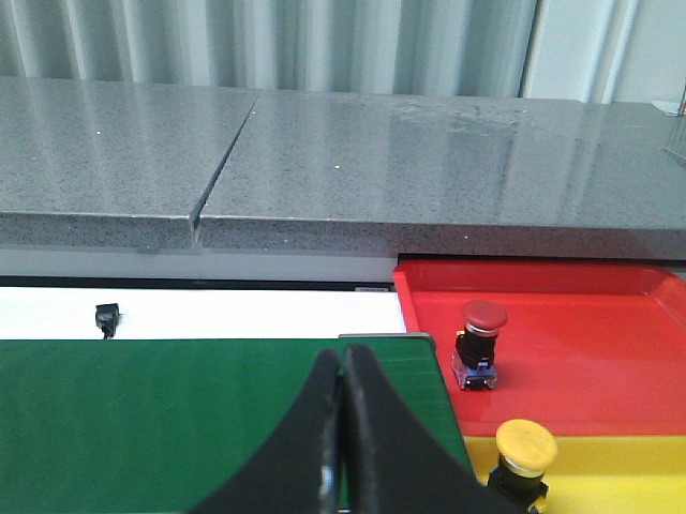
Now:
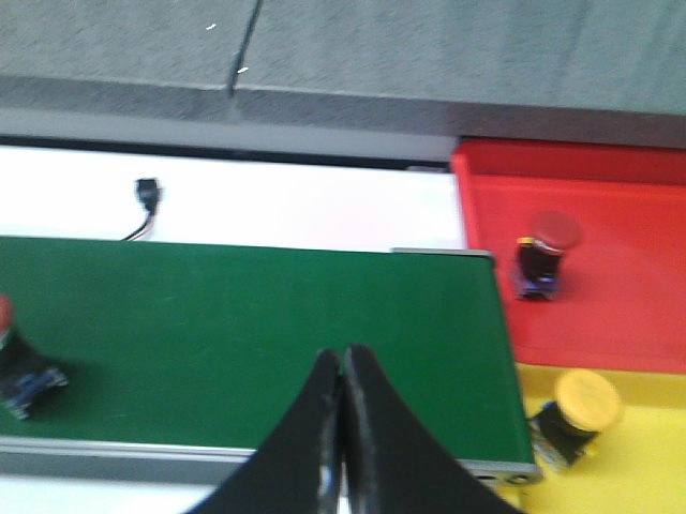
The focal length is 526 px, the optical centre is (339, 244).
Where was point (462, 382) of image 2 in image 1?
hidden
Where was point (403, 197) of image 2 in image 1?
[352, 311]
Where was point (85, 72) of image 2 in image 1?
[63, 208]
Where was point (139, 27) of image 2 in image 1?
[116, 178]
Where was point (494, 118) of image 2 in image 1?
[424, 236]
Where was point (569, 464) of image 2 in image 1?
out of view
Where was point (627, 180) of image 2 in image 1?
[549, 291]
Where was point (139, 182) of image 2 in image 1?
[103, 305]
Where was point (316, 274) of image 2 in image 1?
[269, 357]
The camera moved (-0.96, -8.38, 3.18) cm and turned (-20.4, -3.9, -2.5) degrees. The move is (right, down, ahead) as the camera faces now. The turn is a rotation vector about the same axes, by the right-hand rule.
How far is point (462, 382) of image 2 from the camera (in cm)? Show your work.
Match in image 1: hidden, so can't triangulate
Depth by eye ~ 33.0 cm
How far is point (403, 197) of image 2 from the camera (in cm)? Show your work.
Match in image 1: (352, 311)
Lens distortion: small
Without the rotation = (352, 311) rotated by (20.4, 3.9, 2.5) degrees = (390, 122)
Parallax in y = 122 - 197 = -75 px
Pixels from centre = 122 - 244 = -122 px
Depth = (focal length * move down - pixels from centre * move ahead) / parallax = (526 * (-8.38) - (-122) * 3.18) / (-75) = (-4407.88 - (-387.96)) / (-75) = -4019.92 / (-75) = 53.6 cm
